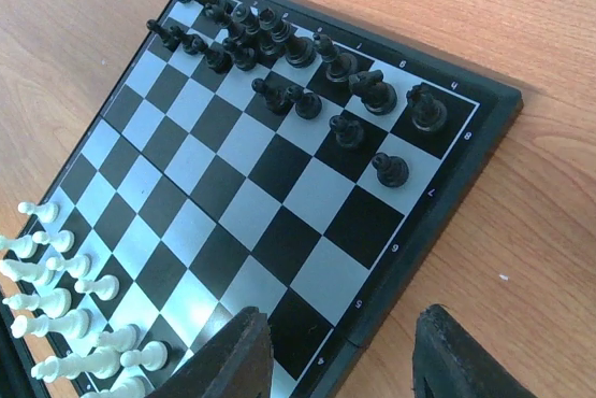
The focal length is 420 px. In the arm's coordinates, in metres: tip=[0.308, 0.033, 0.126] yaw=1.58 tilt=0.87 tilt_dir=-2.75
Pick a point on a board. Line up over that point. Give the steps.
Board: pixel (220, 204)
Going straight down, the gripper lands at: (443, 329)
Error right in the image ≈ -0.123 m
Error up in the image ≈ 0.069 m
Image right, in the arm's axes = (cos(yaw), sin(yaw)) = (cos(1.58), sin(1.58)) = (-0.009, 1.000)
Image up, in the arm's axes = (-sin(yaw), cos(yaw)) = (-1.000, -0.009)
Move = error right · image right + error up · image up = -0.123 · (-0.009, 1.000) + 0.069 · (-1.000, -0.009) = (-0.068, -0.124) m
New position = tip + move = (0.308, 0.033) + (-0.068, -0.124) = (0.240, -0.091) m
Distance to move = √((-0.068)² + (-0.124)²) = 0.141 m
Lined up to begin with (within 0.02 m)? 0.141 ≥ 0.02, so no
